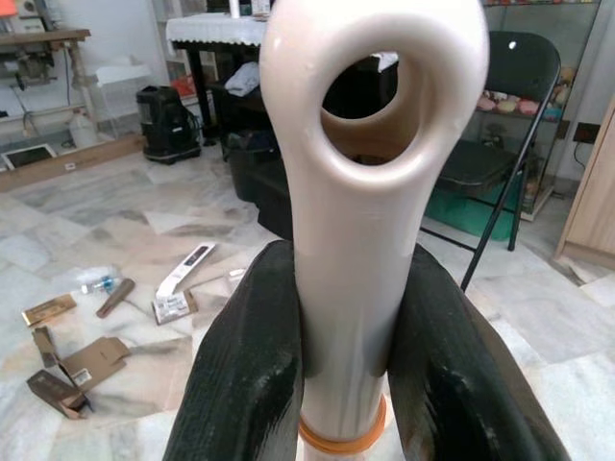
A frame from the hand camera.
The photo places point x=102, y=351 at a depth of 43.3 inches.
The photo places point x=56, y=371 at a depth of 40.1 inches.
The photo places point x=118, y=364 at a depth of 42.0 inches.
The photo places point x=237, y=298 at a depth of 2.9 inches.
